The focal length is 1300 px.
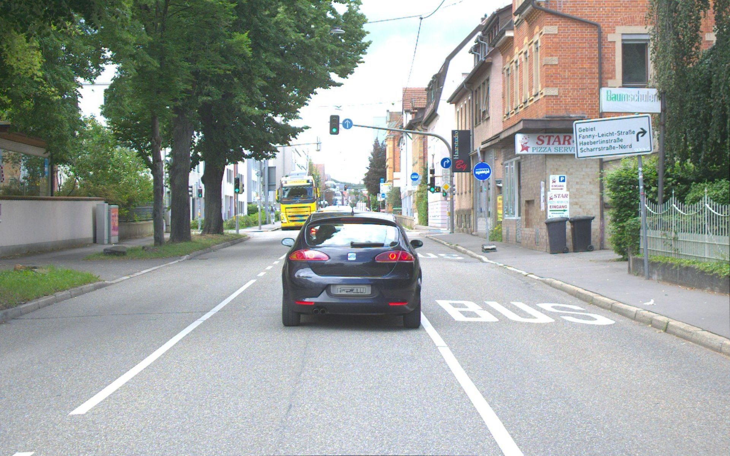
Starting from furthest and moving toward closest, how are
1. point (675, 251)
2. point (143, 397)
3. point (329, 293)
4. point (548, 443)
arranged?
point (675, 251), point (329, 293), point (143, 397), point (548, 443)

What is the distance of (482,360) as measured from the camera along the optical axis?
42.3 feet

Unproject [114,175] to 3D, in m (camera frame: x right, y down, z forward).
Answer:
(-10.63, -2.03, 55.84)

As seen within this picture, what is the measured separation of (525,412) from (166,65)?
30712mm

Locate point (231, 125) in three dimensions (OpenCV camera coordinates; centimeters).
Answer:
(-565, -417, 5609)

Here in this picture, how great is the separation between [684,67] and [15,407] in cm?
2196

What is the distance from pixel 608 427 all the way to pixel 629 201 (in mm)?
23850

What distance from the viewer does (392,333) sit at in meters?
15.5

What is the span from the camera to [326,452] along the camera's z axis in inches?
317

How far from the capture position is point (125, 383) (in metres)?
11.4

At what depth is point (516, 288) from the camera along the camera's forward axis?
79.6 ft

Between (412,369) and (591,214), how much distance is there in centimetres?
2708

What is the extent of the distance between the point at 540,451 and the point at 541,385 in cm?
304

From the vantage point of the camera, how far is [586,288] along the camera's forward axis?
76.4ft

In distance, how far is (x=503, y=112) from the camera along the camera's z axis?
177 feet

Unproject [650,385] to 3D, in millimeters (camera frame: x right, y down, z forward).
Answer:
(2517, 1408, 11392)

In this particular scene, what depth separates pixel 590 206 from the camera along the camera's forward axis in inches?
1552

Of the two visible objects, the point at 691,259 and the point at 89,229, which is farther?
the point at 89,229

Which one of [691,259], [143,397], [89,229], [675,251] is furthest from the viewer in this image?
[89,229]

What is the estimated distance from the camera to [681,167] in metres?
32.2

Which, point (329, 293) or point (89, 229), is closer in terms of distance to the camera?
point (329, 293)

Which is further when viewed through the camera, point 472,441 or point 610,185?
point 610,185

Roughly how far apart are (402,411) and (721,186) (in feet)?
64.3
